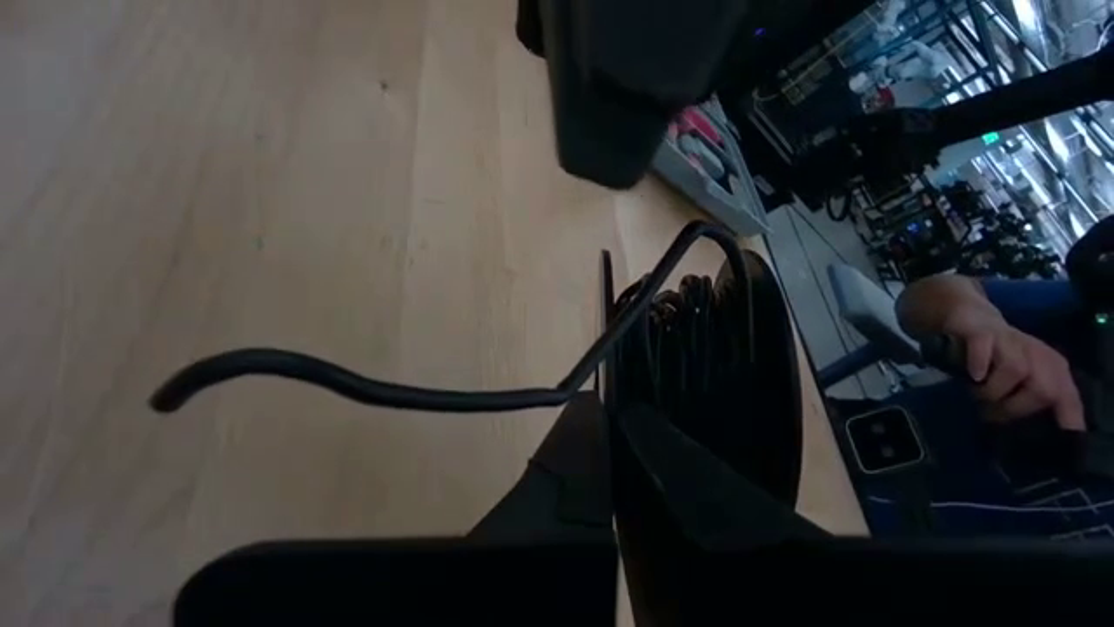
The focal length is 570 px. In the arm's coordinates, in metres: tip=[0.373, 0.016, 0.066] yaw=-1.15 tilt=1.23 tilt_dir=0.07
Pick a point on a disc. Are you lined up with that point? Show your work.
Disc: pixel (740, 377)
Going straight down, the gripper lands at: (416, 520)
Error right in the image ≈ 0.027 m
Error up in the image ≈ 0.015 m
Image right, in the arm's axes = (cos(yaw), sin(yaw)) = (cos(-1.15), sin(-1.15)) = (0.408, -0.913)
Image up, in the arm's axes = (-sin(yaw), cos(yaw)) = (0.913, 0.408)
Move = error right · image right + error up · image up = 0.027 · (0.408, -0.913) + 0.015 · (0.913, 0.408) = (0.025, -0.019) m
Goal = tip + move = (0.373, 0.016) + (0.025, -0.019) = (0.398, -0.003) m
Length of the move = √(0.025² + (-0.019)²) = 0.031 m
Lined up (within 0.02 m)? 0.031 ≥ 0.02, so no
